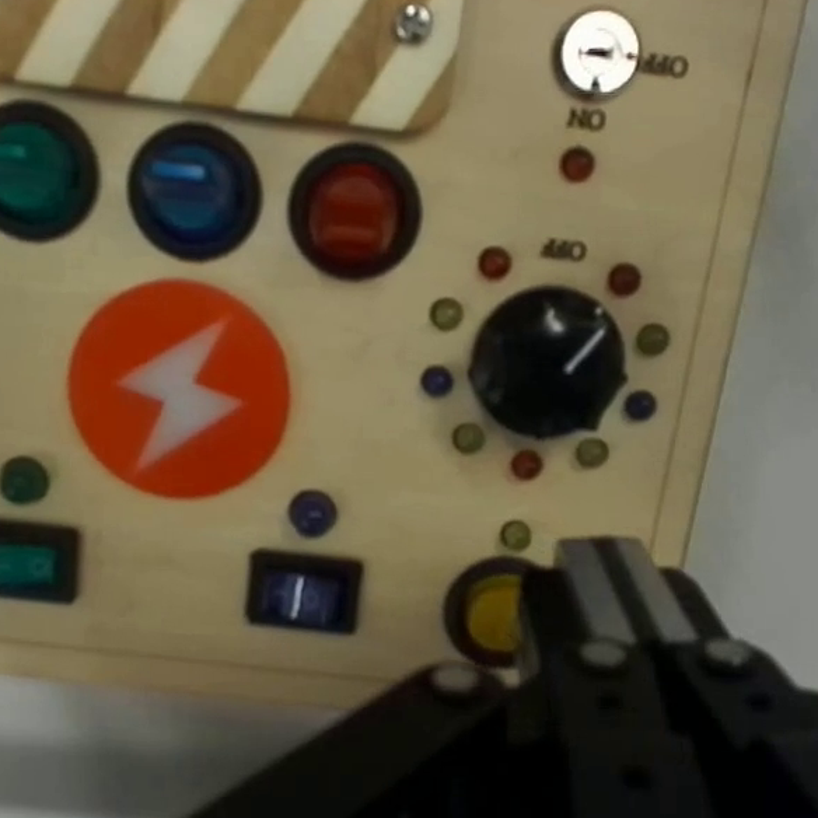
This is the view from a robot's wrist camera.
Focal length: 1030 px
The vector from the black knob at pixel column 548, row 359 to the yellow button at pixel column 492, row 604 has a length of 49 mm.
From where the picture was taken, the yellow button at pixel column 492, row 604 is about 188 mm away.
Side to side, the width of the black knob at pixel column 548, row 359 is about 25 mm.
